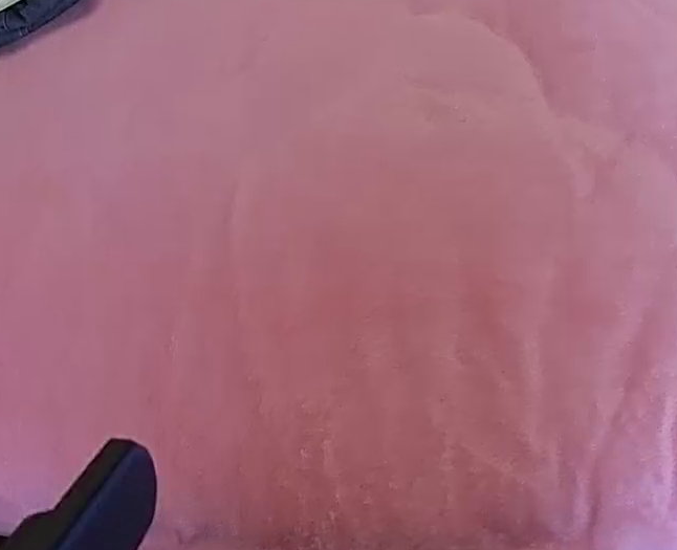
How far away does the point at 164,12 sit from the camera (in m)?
0.583

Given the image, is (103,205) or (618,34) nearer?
(618,34)

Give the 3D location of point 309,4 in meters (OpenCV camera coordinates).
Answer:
(-0.030, -0.237, 0.532)

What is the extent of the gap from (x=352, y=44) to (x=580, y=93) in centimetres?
18.8

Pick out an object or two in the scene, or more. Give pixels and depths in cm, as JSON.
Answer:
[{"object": "pink bed", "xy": [476, 125], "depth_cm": 44.1}]

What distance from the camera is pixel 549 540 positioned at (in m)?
0.354

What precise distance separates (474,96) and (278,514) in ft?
1.055

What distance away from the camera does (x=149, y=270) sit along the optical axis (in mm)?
470

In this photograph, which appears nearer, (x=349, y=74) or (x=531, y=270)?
(x=531, y=270)

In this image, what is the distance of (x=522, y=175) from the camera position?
41.7 centimetres

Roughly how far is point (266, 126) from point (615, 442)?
13.35 inches

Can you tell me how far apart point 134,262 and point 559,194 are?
31.4 centimetres

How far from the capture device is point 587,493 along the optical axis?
1.138 ft

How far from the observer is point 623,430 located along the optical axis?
1.137 ft

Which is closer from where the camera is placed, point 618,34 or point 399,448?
point 399,448

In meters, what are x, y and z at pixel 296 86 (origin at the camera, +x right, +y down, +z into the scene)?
(-0.036, -0.150, 0.499)

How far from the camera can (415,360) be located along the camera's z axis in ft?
1.289

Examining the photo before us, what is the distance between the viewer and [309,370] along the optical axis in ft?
1.343
